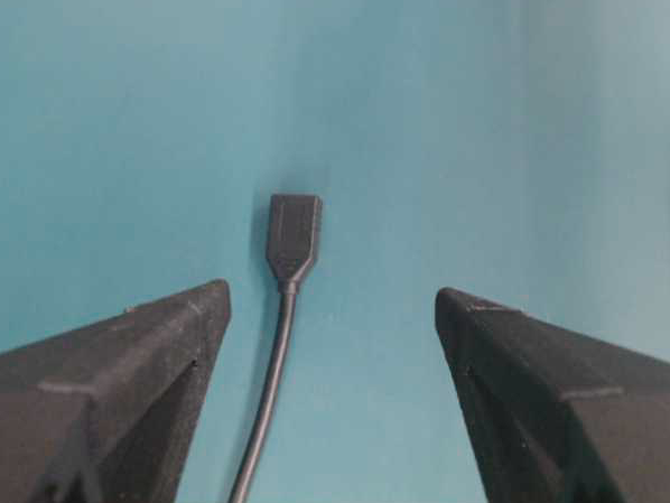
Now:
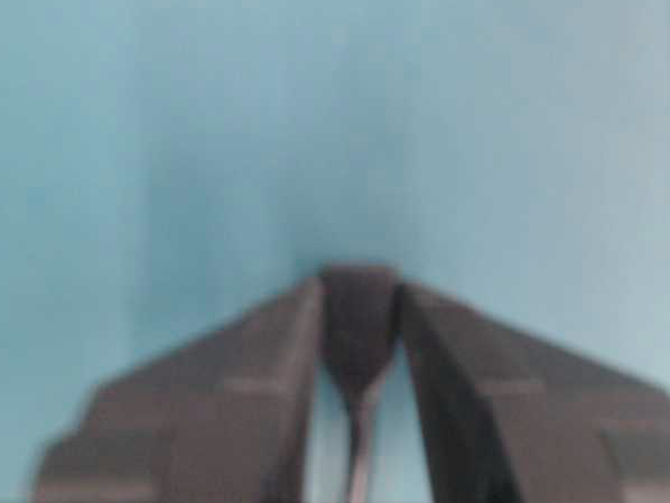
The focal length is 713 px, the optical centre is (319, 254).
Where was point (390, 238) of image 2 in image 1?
[344, 177]
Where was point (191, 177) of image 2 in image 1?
[221, 125]
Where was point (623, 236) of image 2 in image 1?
[487, 192]
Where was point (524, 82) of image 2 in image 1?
[436, 93]
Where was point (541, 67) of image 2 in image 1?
[446, 86]
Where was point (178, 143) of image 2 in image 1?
[216, 103]
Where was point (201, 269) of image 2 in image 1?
[219, 184]
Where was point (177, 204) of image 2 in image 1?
[210, 141]
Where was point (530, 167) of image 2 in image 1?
[434, 144]
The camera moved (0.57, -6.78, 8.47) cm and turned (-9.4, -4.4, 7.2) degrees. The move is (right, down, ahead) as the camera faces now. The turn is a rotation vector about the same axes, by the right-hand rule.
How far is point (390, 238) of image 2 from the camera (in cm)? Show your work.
Match in image 1: (344, 177)
Lens distortion: small
With the camera's turn undone = (344, 177) rotated by (9.4, 4.4, -7.2) degrees = (383, 49)
Shift in y = 49 − 238 = -189 px
Pixels from centre = 49 − 254 = -205 px
Depth = (focal length × move down − pixels from centre × move ahead) / shift = (713 × (-6.78) − (-205) × 8.47) / (-189) = (-4834.14 − (-1736.35)) / (-189) = -3097.79 / (-189) = 16.4 cm
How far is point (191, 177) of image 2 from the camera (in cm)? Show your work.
Match in image 1: (221, 125)
Lens distortion: small
With the camera's turn undone = (221, 125) rotated by (9.4, 4.4, -7.2) degrees = (250, 12)
Shift in y = 12 − 177 = -165 px
Pixels from centre = 12 − 254 = -242 px
Depth = (focal length × move down − pixels from centre × move ahead) / shift = (713 × (-6.78) − (-242) × 8.47) / (-165) = (-4834.14 − (-2049.74)) / (-165) = -2784.4 / (-165) = 16.9 cm
